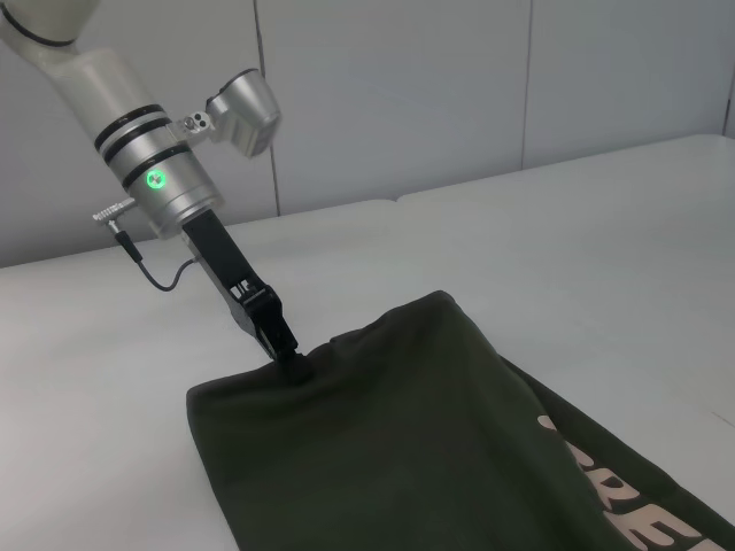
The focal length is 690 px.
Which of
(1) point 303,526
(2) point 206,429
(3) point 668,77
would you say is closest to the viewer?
(1) point 303,526

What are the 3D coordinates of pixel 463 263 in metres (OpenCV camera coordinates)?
(0.099, -0.016, 0.770)

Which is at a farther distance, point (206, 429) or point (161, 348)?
point (161, 348)

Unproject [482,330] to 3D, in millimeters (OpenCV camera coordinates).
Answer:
(100, 48, 639)

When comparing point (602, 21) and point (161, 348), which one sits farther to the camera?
point (602, 21)

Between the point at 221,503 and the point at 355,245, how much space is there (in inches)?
16.75

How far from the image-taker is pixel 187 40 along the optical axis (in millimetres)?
807

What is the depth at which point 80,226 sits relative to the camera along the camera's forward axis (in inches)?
33.75

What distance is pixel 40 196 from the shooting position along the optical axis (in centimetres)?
82.4

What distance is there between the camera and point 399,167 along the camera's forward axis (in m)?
0.985

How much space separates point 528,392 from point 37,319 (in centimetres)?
48.1

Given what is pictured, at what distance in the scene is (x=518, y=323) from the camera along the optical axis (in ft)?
2.121

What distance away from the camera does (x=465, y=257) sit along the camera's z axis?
785 millimetres

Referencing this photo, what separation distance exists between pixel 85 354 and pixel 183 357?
0.092 metres

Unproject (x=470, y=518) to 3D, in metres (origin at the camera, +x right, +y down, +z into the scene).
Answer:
(0.060, 0.151, 0.437)

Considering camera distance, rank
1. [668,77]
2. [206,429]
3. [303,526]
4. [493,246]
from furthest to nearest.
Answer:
1. [668,77]
2. [493,246]
3. [206,429]
4. [303,526]

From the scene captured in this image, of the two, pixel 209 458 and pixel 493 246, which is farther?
pixel 493 246

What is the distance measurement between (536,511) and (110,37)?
2.174 ft

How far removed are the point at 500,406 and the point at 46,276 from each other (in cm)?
54.0

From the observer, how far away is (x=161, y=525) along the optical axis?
442mm

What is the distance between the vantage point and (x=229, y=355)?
62.0 centimetres

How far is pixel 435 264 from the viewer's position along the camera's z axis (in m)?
0.770

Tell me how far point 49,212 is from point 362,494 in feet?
1.900
